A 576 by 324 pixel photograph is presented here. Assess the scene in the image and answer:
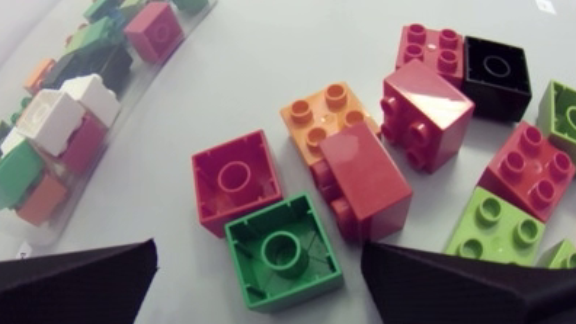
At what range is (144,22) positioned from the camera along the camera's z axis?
0.176 m

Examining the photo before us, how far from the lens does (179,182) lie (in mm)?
155

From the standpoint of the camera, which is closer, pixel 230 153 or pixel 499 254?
pixel 499 254

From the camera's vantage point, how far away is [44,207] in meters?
0.141

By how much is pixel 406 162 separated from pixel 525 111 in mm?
72

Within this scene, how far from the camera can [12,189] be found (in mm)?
120

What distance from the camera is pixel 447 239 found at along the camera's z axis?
0.372 ft

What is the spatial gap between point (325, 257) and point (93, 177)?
0.143 meters

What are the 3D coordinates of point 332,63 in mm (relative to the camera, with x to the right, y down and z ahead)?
(25, -53, 172)

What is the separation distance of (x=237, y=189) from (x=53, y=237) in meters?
0.123

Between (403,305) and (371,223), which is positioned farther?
(371,223)

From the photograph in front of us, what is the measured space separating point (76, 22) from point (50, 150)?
0.224 feet

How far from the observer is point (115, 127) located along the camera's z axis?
181mm

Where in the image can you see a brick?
[285,250]

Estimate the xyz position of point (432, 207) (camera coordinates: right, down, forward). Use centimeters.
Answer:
(5.8, 1.8, 12.1)

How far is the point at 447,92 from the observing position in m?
0.109

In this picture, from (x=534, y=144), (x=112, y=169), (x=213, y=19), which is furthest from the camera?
(x=213, y=19)

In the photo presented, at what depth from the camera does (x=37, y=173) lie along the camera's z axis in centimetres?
13.3
